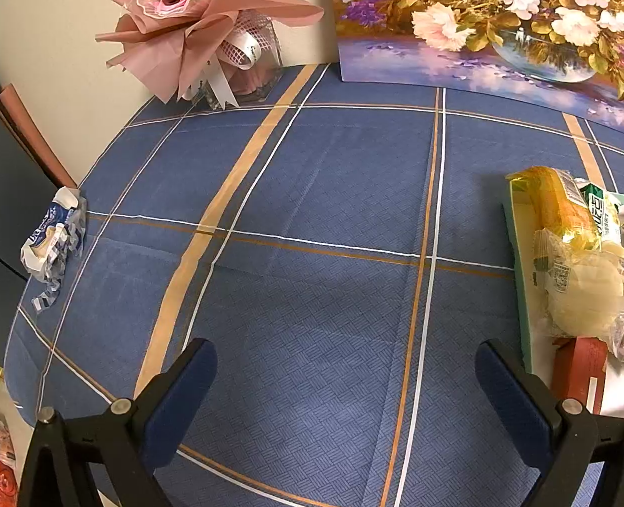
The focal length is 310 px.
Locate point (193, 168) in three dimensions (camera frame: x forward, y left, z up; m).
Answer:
(0.392, 0.167, 0.116)

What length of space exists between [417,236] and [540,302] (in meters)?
0.12

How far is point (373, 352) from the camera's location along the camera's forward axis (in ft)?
0.72

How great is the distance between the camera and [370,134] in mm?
349

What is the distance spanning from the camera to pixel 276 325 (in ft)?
0.82

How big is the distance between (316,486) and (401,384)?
0.330ft

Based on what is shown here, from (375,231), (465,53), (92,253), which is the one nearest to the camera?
(375,231)

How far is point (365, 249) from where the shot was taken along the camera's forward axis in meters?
0.27

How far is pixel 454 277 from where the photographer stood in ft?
0.77

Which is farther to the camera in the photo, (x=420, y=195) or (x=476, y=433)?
(x=420, y=195)

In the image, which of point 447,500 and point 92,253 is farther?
point 92,253

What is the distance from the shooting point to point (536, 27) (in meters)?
0.24

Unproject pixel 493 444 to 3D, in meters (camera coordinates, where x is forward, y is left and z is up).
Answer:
(0.159, -0.126, -0.139)

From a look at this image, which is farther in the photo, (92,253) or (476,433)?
(92,253)

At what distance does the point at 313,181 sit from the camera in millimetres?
325

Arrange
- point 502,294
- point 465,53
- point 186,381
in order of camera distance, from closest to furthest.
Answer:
point 186,381
point 502,294
point 465,53

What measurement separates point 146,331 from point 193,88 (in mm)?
340

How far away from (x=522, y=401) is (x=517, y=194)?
21.8 cm

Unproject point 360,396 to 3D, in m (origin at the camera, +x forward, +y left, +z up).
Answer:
(0.204, -0.034, -0.105)

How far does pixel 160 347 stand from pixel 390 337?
8.36 inches

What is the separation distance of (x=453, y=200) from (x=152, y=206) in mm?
369

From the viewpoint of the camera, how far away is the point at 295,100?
430 mm

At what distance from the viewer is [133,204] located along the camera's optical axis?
0.39 meters
